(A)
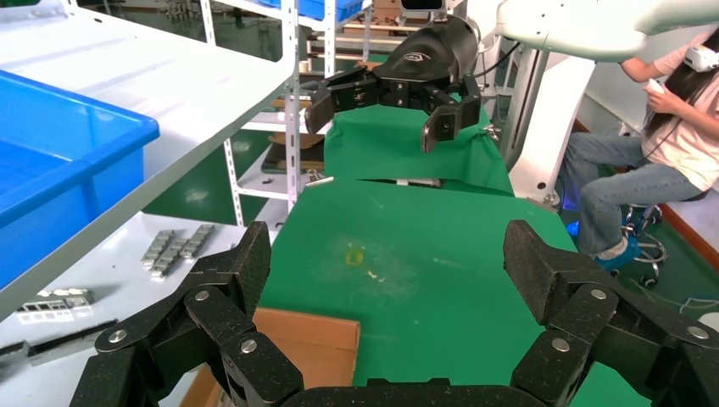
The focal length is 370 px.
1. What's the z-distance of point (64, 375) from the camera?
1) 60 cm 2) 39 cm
1
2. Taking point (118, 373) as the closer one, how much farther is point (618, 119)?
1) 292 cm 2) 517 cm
1
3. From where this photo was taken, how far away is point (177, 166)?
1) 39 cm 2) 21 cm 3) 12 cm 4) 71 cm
1
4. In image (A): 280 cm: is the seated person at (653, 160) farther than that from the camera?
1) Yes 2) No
2
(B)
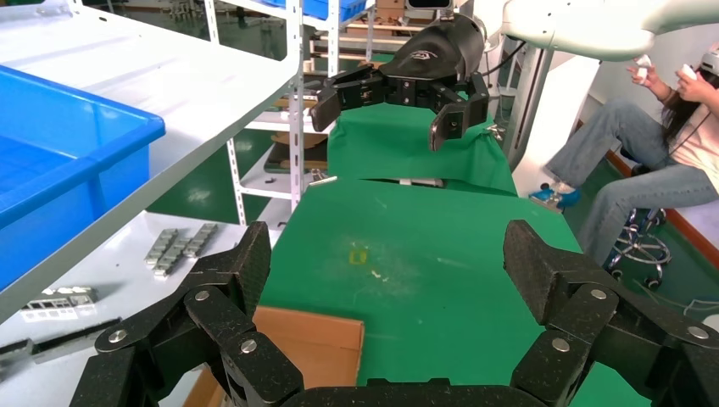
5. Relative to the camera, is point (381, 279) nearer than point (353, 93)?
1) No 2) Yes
1
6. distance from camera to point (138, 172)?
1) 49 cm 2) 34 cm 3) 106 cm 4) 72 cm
2
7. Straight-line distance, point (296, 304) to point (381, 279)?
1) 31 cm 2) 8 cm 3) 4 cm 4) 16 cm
4
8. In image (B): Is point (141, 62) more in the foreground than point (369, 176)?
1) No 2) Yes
2
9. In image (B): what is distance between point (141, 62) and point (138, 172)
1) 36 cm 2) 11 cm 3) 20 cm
1
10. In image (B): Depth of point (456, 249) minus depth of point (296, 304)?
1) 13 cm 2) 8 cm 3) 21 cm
1
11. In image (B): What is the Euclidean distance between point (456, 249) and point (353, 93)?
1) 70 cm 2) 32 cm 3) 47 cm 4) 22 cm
3
